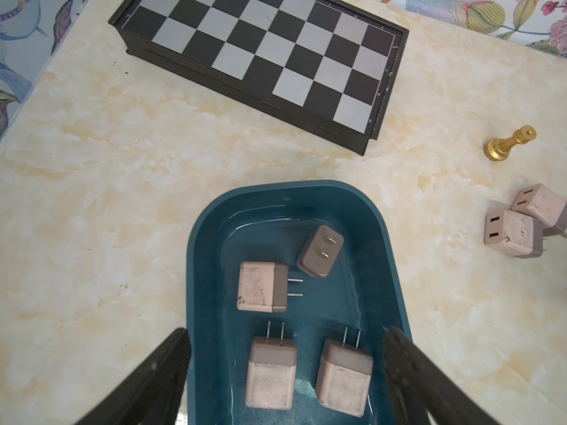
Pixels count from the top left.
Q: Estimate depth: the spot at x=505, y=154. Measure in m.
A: 0.289 metres
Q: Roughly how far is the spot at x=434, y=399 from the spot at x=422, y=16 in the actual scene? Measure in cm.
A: 46.4 centimetres
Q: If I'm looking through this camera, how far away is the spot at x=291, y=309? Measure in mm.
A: 241 millimetres
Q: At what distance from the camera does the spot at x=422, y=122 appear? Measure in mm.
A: 306 millimetres
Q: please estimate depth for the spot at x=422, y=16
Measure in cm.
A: 34.9 centimetres
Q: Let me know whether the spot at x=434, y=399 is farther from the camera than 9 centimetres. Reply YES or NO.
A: NO
